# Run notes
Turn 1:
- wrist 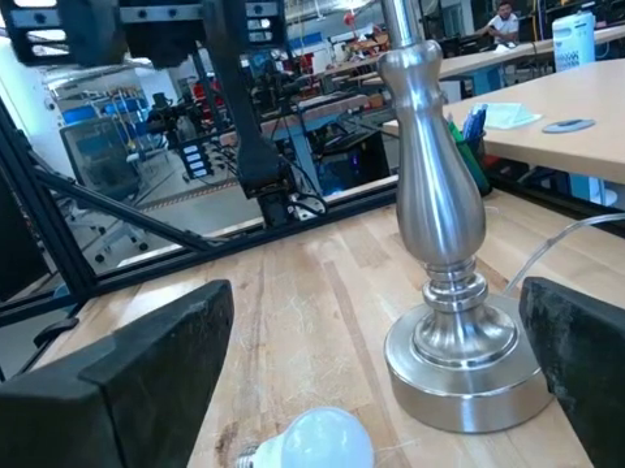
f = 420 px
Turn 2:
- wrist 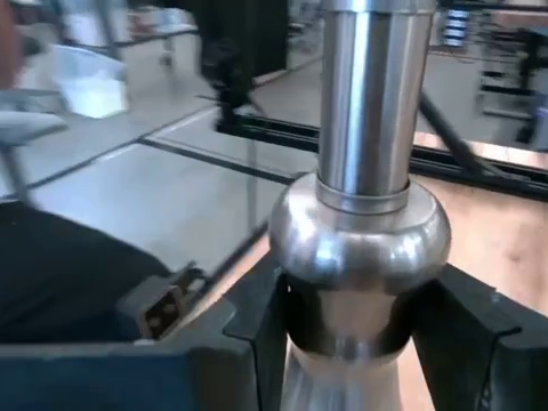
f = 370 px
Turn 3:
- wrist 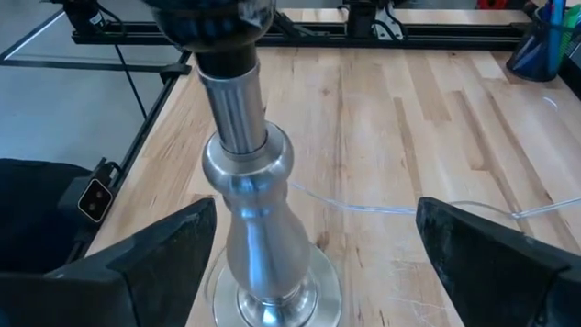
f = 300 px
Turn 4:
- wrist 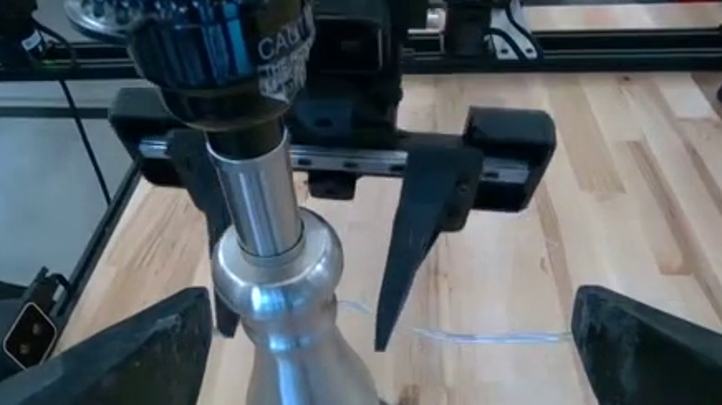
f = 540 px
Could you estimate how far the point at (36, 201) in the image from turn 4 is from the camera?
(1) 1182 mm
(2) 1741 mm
(2)
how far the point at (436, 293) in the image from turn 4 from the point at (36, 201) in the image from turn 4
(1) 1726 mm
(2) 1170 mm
(1)
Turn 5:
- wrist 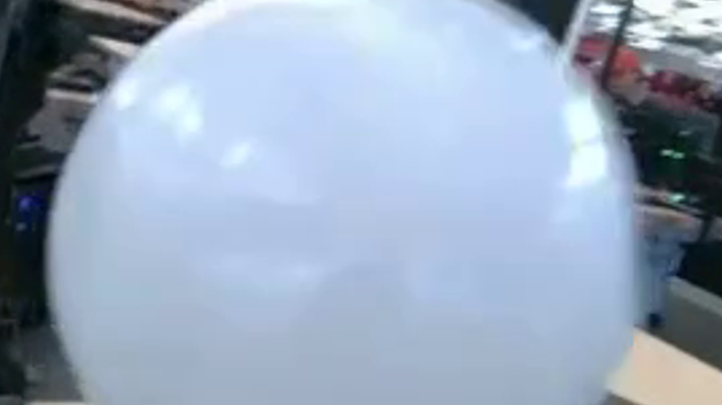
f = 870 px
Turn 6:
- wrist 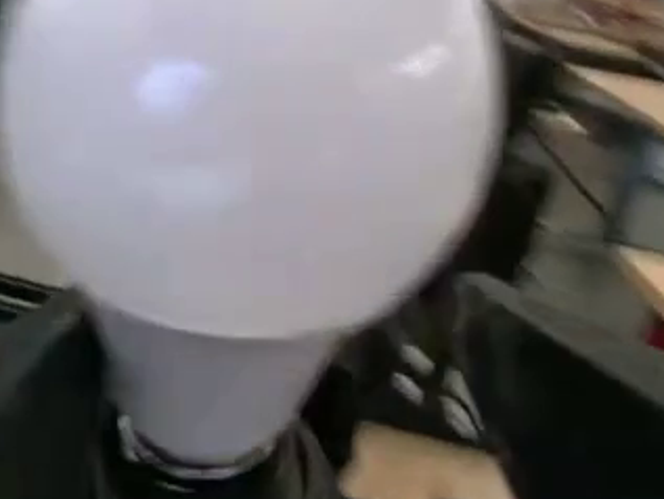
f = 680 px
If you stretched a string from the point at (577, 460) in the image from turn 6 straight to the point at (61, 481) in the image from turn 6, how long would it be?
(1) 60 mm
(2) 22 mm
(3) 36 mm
(1)
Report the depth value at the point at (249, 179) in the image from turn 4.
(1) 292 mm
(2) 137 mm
(2)
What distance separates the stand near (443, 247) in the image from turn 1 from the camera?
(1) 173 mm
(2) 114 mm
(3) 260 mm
(3)
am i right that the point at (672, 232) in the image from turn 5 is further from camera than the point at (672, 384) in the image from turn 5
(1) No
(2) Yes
(2)
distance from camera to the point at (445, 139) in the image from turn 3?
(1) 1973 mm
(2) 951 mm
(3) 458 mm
(3)
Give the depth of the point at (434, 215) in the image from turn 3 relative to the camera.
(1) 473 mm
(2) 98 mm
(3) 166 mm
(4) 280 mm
(2)
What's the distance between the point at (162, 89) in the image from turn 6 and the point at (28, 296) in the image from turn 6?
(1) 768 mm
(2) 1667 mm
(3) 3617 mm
(1)
